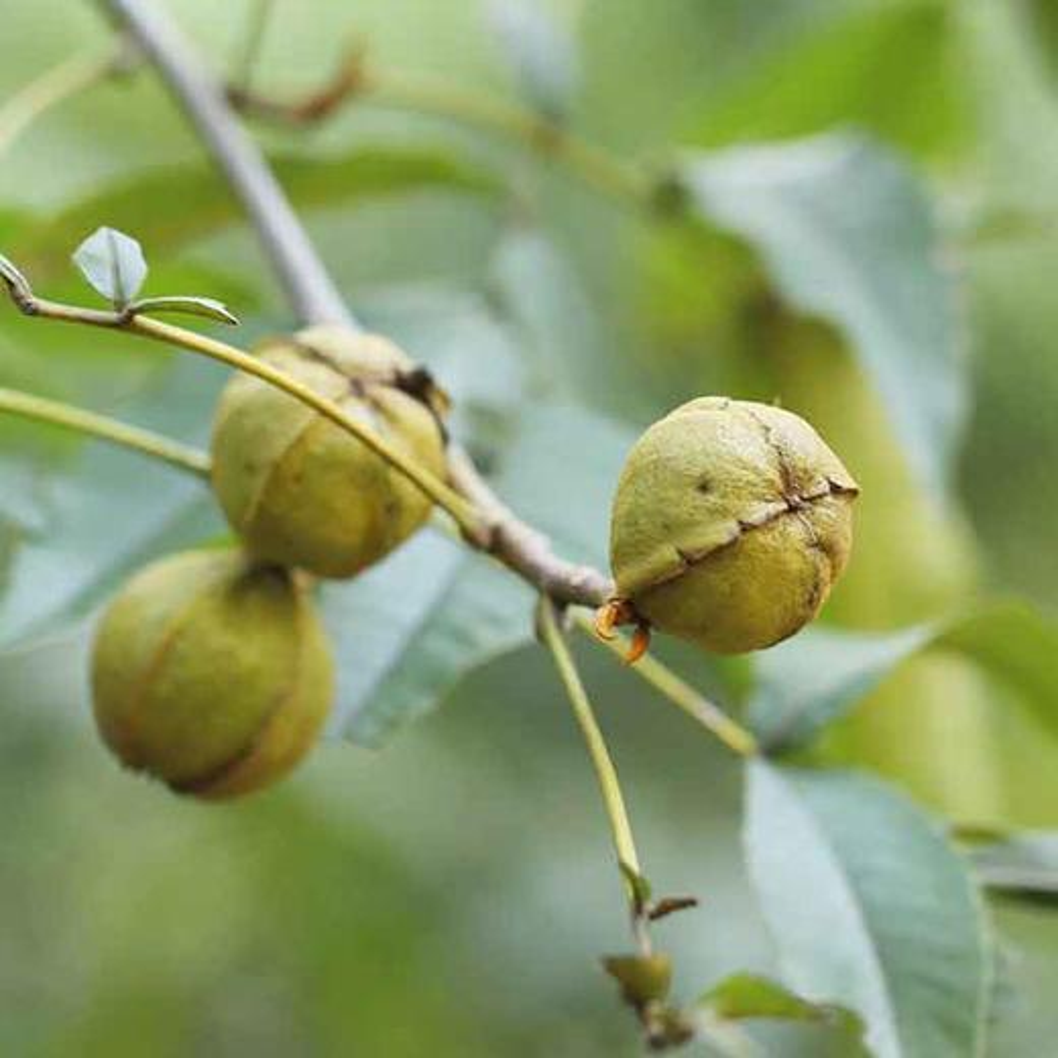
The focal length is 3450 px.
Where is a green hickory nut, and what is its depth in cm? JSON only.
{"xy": [727, 527], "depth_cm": 41.2}
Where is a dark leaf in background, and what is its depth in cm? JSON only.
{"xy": [855, 269], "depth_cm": 62.8}
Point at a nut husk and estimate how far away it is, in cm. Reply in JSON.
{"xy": [322, 460], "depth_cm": 45.9}
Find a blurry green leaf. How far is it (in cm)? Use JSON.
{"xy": [222, 208], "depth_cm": 62.1}
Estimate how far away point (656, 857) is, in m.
0.81
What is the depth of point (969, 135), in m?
0.76
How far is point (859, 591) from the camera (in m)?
0.68
